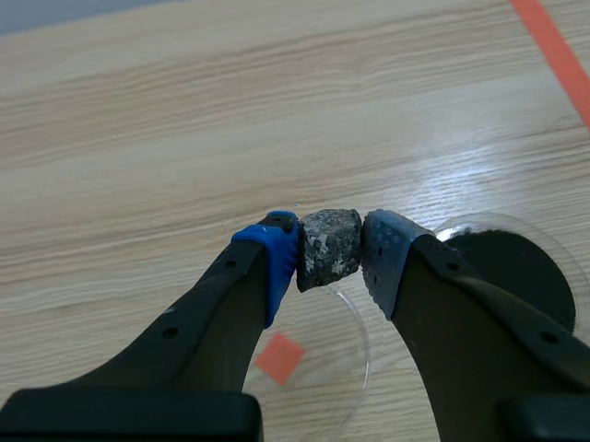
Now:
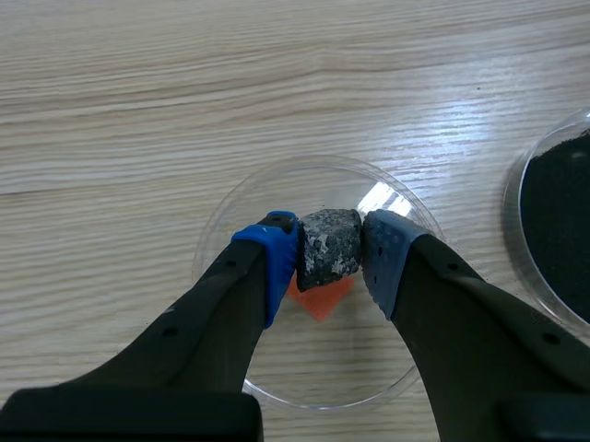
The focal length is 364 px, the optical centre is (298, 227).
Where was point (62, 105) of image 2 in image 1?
[98, 240]
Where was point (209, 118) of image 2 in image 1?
[200, 242]
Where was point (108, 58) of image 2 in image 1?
[129, 205]
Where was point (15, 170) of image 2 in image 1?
[64, 289]
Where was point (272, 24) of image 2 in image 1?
[241, 174]
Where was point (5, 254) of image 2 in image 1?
[56, 352]
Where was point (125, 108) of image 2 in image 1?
[142, 239]
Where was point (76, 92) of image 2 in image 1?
[108, 231]
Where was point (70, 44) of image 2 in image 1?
[104, 198]
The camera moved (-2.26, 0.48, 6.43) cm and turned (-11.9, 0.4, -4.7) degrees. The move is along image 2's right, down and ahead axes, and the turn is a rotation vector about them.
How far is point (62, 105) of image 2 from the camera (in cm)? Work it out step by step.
In image 1: (98, 240)
Lens distortion: small
Corrected for the turn = (98, 240) rotated by (11.9, -0.4, 4.7) degrees = (94, 147)
Disparity in y = 147 − 105 = 42 px
Pixels from centre = 147 − 227 = -80 px
Depth = (focal length × move down − pixels from centre × move ahead) ÷ disparity = (364 × 0.48 − (-80) × 6.43) ÷ 42 = (174.72 − (-514.4)) ÷ 42 = 689.12 ÷ 42 = 16.4 cm
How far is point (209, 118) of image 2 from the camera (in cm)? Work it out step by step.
In image 1: (200, 242)
Lens distortion: small
Corrected for the turn = (200, 242) rotated by (11.9, -0.4, 4.7) degrees = (198, 157)
Disparity in y = 157 − 118 = 39 px
Pixels from centre = 157 − 227 = -70 px
Depth = (focal length × move down − pixels from centre × move ahead) ÷ disparity = (364 × 0.48 − (-70) × 6.43) ÷ 39 = (174.72 − (-450.1)) ÷ 39 = 624.82 ÷ 39 = 16.0 cm
